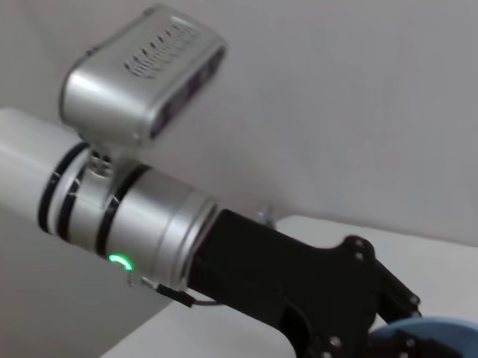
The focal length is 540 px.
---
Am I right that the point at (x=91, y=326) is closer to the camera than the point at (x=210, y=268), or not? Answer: No.
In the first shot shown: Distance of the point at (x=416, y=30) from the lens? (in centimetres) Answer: 46.7 centimetres.
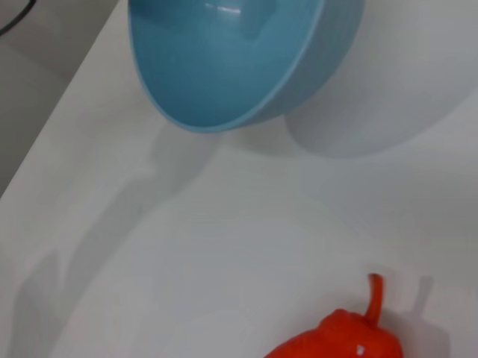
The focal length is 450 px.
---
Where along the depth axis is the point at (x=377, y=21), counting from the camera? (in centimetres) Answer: 33.4 centimetres.
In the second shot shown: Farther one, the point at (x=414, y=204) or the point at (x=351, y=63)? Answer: The point at (x=351, y=63).
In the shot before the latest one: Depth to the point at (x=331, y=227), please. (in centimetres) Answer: 76.1 centimetres.
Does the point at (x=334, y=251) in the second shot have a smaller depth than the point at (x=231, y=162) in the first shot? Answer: Yes.
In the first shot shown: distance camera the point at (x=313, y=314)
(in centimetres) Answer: 27.8 centimetres.
